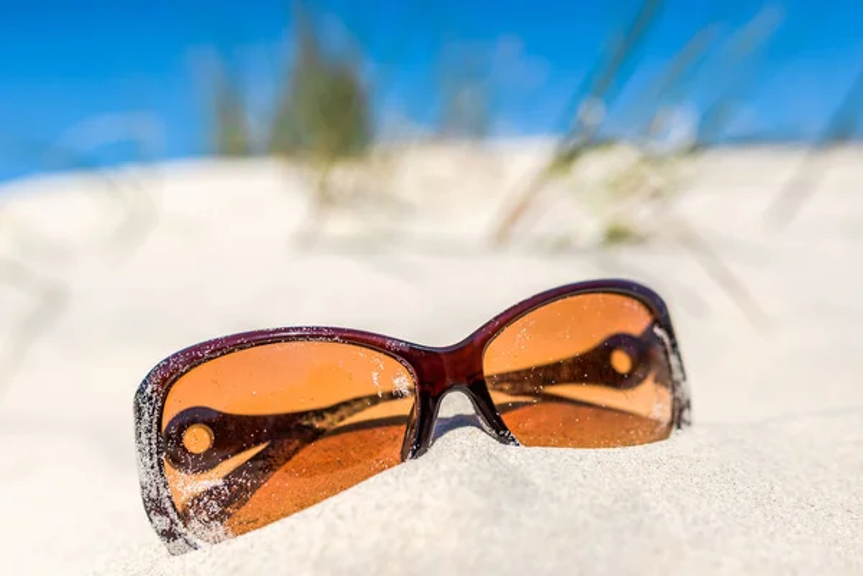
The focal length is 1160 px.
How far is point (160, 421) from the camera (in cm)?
28.1
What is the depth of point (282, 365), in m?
0.291
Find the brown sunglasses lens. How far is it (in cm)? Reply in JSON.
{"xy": [281, 431], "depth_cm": 28.7}
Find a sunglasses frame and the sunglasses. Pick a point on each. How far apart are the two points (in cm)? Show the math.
Sunglasses frame: pixel (412, 357), depth ~ 28.8 cm
Sunglasses: pixel (390, 401), depth ~ 28.9 cm
Difference across the image ~ 1.2 cm
Depth difference = 28.9 - 28.8 = 0.1 cm
Total distance = sqrt(difference across the image**2 + depth difference**2) = sqrt(1.2**2 + 0.1**2) = 1.2 cm
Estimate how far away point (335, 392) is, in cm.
29.3
